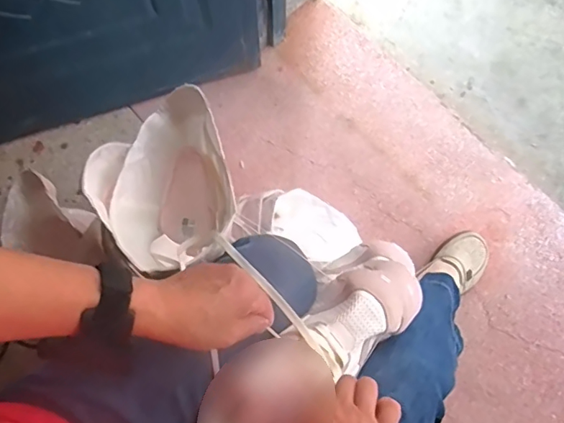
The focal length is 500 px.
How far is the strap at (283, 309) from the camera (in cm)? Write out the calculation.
Edges: (217, 233), (217, 373)
Real span: about 13.6 cm
Span in pixels = 373 - 233 = 140 px
Depth = focal length * real span / span in pixels = 500 * 13.6 / 140 = 48.6 cm
